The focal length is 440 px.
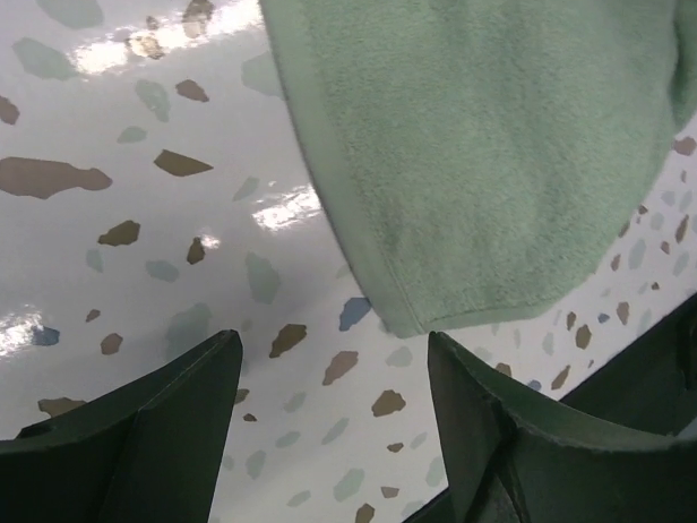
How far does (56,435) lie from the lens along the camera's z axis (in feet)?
0.221

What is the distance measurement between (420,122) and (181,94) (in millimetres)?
89

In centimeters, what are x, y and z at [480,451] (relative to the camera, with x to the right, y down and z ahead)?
(2.7, 3.9, 8.8)

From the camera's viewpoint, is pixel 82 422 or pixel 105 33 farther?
pixel 105 33

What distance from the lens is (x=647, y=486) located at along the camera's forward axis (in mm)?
44

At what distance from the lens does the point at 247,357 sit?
18.1 centimetres

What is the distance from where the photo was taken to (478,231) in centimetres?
17.7

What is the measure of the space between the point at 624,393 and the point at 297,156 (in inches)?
11.94

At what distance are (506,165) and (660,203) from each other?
0.600ft

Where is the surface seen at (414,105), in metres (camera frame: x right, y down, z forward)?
(0.027, -0.062, 0.177)

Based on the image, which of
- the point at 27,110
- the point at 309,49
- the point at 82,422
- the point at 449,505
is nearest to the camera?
the point at 82,422

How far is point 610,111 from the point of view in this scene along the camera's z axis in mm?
162

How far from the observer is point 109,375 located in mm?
159

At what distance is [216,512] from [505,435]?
16.7cm

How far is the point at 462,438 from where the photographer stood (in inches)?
4.03

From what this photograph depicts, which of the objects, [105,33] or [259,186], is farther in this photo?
[259,186]

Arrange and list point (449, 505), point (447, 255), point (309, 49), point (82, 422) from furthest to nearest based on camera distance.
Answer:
point (449, 505), point (447, 255), point (309, 49), point (82, 422)

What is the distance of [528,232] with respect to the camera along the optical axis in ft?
0.563

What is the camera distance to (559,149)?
164 millimetres

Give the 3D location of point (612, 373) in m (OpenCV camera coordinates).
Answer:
(0.189, 0.080, 0.308)

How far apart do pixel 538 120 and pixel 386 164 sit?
6.0 cm

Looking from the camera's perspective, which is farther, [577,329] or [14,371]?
[577,329]

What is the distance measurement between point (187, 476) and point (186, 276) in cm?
8.0
